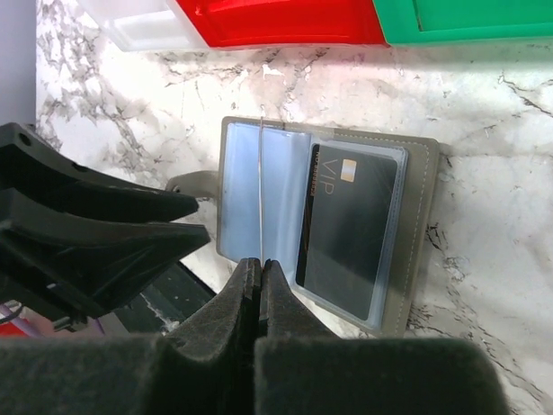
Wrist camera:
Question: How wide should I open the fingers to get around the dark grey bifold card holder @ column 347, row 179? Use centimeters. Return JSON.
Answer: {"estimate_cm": 10.0}

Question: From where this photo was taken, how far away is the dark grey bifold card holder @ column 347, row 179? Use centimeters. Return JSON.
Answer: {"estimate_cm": 20.3}

